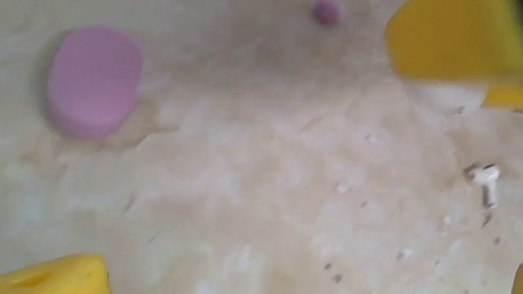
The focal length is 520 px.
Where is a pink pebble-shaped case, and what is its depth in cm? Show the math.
Position in the image: (96, 80)
Endpoints: (81, 139), (104, 26)
Span in the image = sqrt((104 - 81)^2 + (139 - 26)^2) = 115 px
Actual span: about 6.0 cm
Depth = focal length * actual span / span in the image = 520 * 6.0 / 115 = 27.1 cm
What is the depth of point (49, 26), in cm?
27.8
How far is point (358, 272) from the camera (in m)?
0.29
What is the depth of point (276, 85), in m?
0.34
